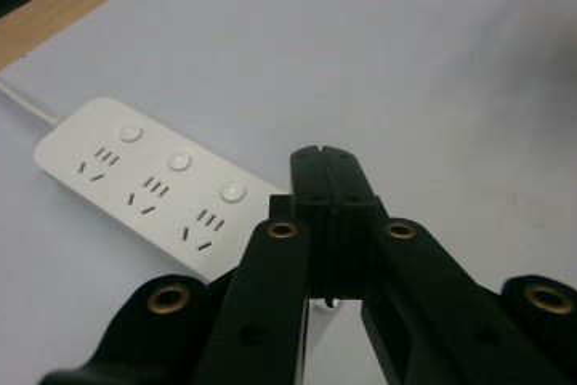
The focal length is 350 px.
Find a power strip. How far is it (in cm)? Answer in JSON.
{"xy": [189, 201], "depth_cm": 20.9}
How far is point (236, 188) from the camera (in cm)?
21.3
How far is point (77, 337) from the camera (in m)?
0.199
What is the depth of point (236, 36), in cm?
32.7
